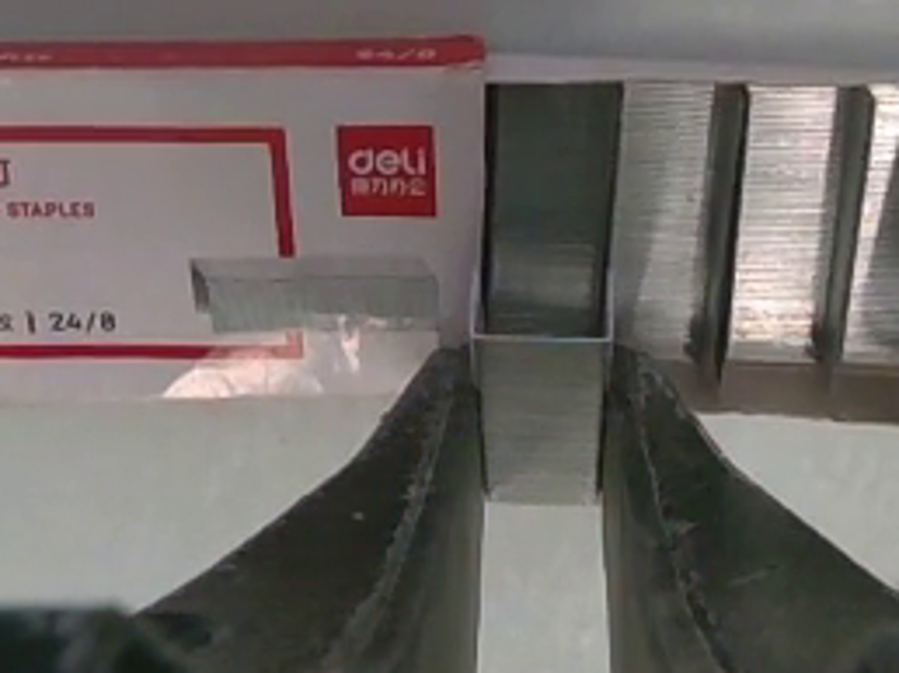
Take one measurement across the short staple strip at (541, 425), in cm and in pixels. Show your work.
Physical size ~ 1.8 cm
Opposite edges: (541, 336), (541, 503)
Size in the image = 503 - 336 = 167 px
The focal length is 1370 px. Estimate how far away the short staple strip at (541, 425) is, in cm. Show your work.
Distance = focal length * physical size / size in the image = 1370 * 1.8 / 167 = 14.8 cm
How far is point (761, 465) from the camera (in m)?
0.166
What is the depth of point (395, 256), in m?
0.144
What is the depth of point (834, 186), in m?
0.147
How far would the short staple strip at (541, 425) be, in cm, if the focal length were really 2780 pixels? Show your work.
Distance = focal length * physical size / size in the image = 2780 * 1.8 / 167 = 30.0 cm
